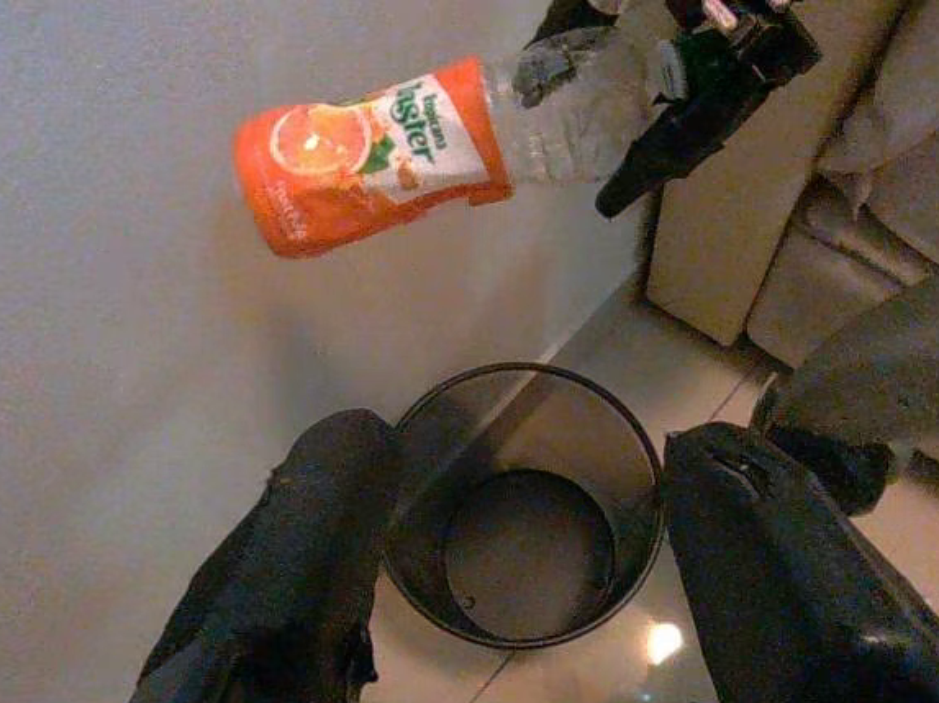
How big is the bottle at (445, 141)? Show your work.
Actual span ~ 16.2 cm
Edges: (245, 194), (654, 87)
Apparent span = sqrt((654 - 245)**2 + (194 - 87)**2) = 423 px
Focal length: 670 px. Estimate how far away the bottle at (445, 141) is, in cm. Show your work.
Distance = focal length * actual span / apparent span = 670 * 16.2 / 423 = 25.7 cm
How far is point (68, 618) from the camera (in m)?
0.415
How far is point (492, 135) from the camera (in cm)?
25.5
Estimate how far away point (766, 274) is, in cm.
73.9
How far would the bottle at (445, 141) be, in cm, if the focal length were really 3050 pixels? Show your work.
Distance = focal length * actual span / apparent span = 3050 * 16.2 / 423 = 116.8 cm
